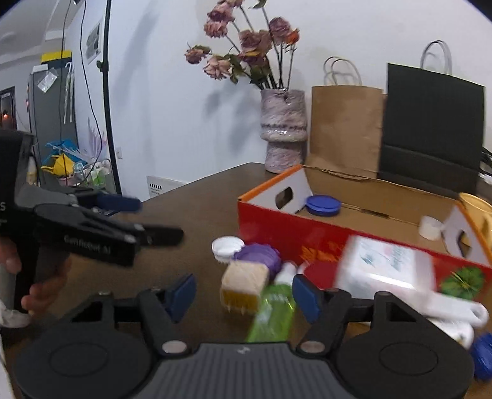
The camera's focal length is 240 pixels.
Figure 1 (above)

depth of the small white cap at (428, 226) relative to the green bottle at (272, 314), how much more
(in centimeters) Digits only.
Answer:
13.8
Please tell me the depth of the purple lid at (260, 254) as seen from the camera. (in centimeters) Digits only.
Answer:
26.1
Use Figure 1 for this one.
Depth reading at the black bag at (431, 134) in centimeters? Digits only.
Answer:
37.8
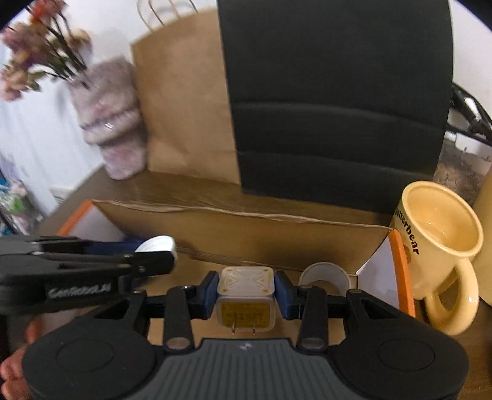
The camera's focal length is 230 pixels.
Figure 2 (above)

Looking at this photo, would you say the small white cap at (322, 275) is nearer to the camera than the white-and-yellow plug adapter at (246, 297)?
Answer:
No
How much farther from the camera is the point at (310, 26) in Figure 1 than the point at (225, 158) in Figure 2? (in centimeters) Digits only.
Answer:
22.1
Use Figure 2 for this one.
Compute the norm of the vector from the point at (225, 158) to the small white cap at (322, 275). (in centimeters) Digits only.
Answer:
21.2
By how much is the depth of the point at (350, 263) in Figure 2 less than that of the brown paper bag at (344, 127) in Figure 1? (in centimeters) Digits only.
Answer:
35.4
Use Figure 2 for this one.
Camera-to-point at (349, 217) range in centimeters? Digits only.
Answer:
26.7
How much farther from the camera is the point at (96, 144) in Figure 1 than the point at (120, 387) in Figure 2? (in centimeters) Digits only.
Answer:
169.1
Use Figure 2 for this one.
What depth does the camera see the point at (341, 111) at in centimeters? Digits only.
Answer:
20.0
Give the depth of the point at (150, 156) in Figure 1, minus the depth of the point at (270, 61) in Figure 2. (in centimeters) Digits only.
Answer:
103.7
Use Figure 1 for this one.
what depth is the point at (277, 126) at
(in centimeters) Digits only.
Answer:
59.7
